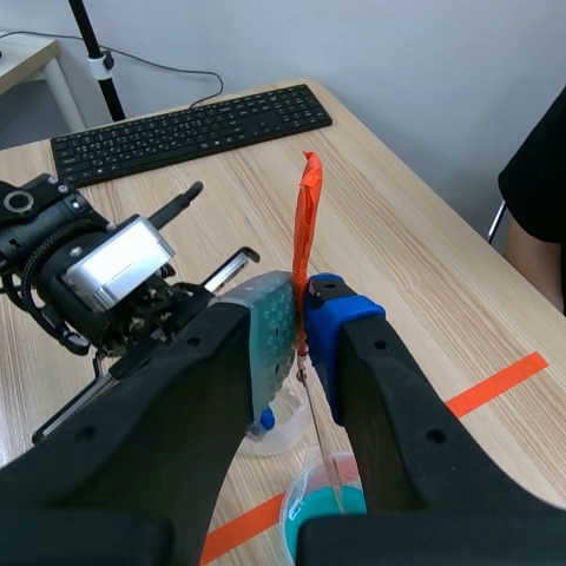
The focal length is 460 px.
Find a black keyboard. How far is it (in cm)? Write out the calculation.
Position in the image: (185, 125)
Opposite edges: (55, 165), (319, 103)
Size in the image = √((319 - 55)² + (165 - 103)²) = 271 px
True size ≈ 41.8 cm
Distance = focal length × true size / size in the image = 460 × 41.8 / 271 = 71.0 cm
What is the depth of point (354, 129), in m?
0.768
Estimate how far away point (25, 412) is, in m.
0.441
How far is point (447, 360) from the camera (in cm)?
49.3
